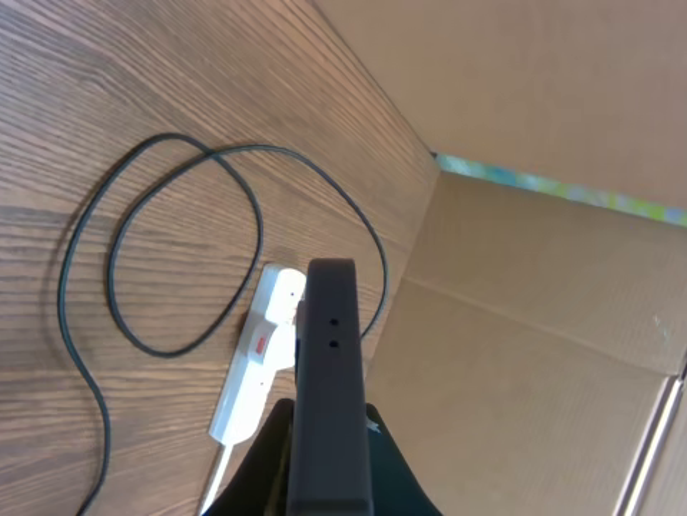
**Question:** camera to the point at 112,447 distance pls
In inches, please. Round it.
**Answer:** Approx. 16 inches

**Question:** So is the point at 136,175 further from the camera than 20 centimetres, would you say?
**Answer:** Yes

